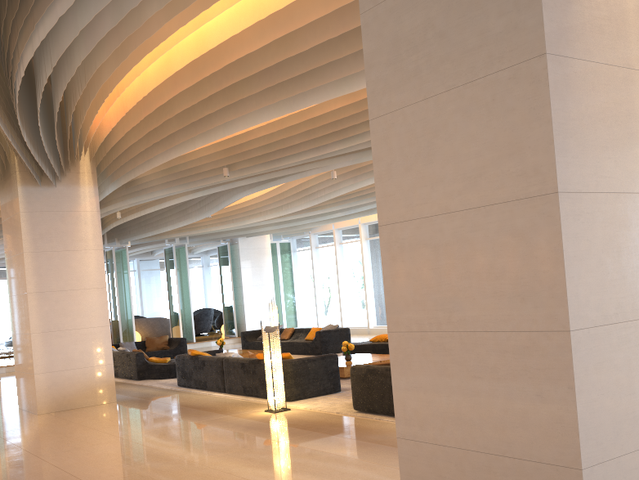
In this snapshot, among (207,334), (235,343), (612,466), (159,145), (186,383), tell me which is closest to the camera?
(612,466)

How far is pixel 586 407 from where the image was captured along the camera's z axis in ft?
10.7

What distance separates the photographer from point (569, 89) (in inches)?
134

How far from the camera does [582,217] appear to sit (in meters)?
3.37

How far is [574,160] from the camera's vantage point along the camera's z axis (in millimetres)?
3375

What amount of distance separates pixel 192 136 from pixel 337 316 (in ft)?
51.9

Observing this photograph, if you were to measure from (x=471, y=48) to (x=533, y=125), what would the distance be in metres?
0.56

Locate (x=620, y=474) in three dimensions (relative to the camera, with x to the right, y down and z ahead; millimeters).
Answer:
(1420, 1105, 3361)

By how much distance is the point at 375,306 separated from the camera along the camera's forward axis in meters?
22.7

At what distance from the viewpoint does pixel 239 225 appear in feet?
66.0

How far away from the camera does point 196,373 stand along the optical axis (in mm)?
12223

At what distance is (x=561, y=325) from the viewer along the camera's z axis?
10.7 feet

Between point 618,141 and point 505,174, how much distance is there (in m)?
0.60

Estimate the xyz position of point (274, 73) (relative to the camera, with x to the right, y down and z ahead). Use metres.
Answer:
(-0.47, -1.70, 7.55)

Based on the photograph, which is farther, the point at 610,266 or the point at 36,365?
the point at 36,365

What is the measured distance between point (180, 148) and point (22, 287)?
12.1 ft

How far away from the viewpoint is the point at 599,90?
354 centimetres

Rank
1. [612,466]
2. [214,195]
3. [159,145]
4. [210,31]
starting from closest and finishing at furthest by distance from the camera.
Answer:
[612,466], [210,31], [159,145], [214,195]

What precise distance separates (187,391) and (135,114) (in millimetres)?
5087

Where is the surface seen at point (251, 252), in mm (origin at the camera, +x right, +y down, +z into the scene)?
(-2310, 421, 24513)

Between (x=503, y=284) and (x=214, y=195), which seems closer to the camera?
(x=503, y=284)

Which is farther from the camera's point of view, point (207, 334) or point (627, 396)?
point (207, 334)

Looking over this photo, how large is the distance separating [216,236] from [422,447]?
19.9m
